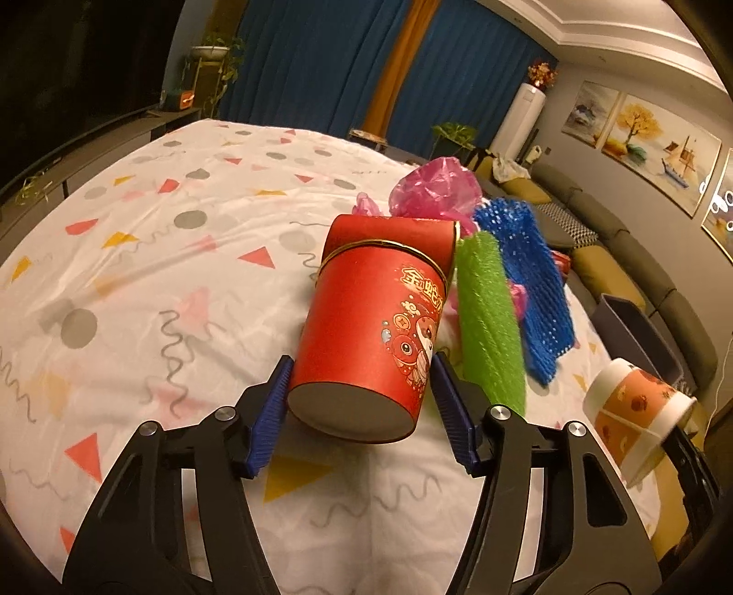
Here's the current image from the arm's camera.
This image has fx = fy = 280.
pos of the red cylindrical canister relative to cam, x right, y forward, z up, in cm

0.1, 10.2, -1.4

